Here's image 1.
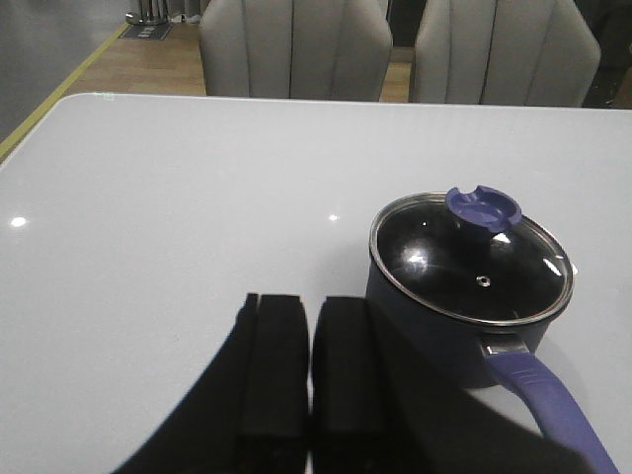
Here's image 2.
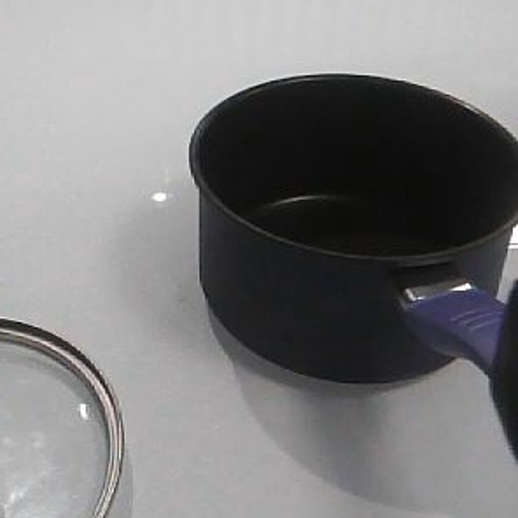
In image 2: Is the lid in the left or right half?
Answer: left
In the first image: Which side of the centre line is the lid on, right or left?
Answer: right
